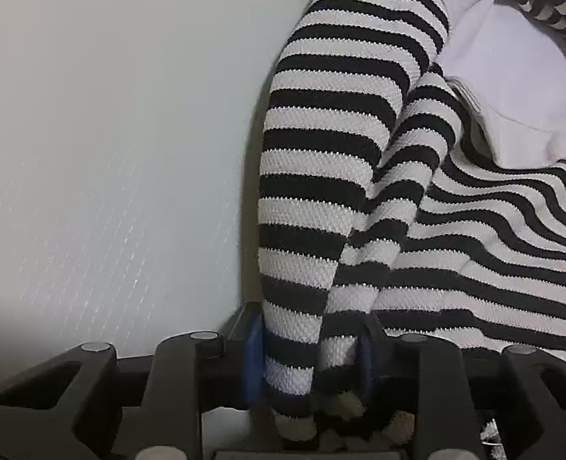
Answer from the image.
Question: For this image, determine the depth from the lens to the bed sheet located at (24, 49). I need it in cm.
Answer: It's roughly 16.7 cm from the lens.

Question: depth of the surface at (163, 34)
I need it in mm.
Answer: Approximately 191 mm.

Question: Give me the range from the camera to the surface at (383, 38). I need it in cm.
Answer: It's 17.3 cm away.

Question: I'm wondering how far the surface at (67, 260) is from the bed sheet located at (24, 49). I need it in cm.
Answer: It's about 8.5 cm.

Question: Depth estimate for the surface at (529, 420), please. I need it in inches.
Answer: 2.8 in.

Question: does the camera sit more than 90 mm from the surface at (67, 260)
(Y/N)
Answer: Y.

